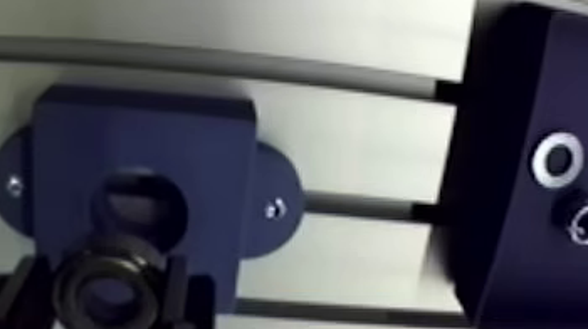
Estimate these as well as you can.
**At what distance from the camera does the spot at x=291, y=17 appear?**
22.3 cm

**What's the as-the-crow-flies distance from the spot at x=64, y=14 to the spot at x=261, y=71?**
7.4 cm

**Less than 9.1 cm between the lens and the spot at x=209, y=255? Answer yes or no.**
no

